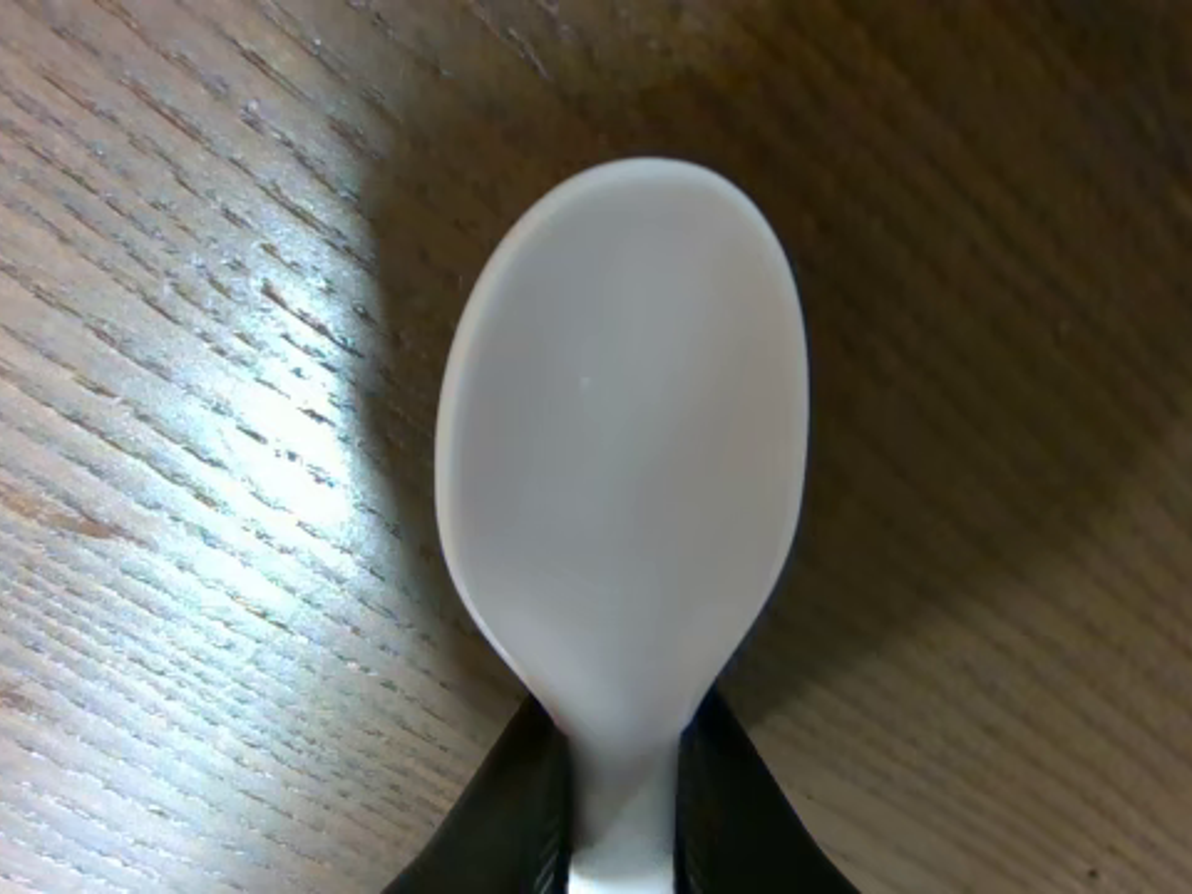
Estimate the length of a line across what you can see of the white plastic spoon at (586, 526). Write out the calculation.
True size ≈ 3.4 cm
Edge pixels: (440, 526), (795, 526)
Apparent size = 795 - 440 = 355 px
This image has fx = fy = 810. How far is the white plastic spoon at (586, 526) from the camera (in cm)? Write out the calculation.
Distance from the camera = focal length · true size / apparent size = 810 · 3.4 / 355 = 7.8 cm
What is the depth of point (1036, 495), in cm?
8.3
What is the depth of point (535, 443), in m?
0.07
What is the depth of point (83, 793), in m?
0.10
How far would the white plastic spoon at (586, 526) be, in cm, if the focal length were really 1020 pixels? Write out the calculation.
Distance from the camera = focal length · true size / apparent size = 1020 · 3.4 / 355 = 9.8 cm
